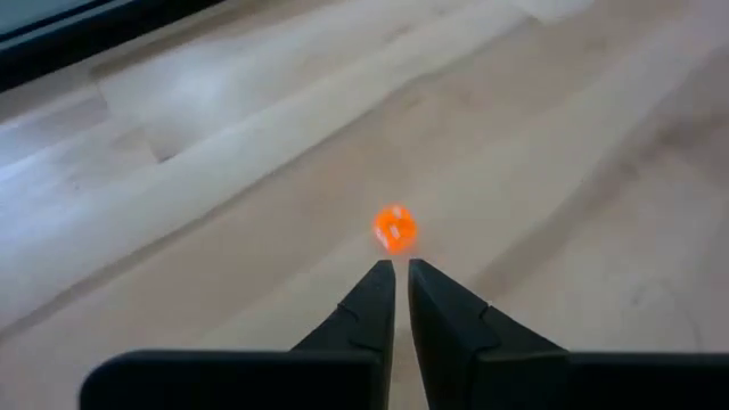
**Can you tell how far the small orange die at (395, 228) is from the camera?
A: 16.2 centimeters B: 46.2 centimeters C: 32.6 centimeters D: 23.0 centimeters**
A

**Hey, how wide's the small orange die at (395, 228)?**
1.7 centimeters.

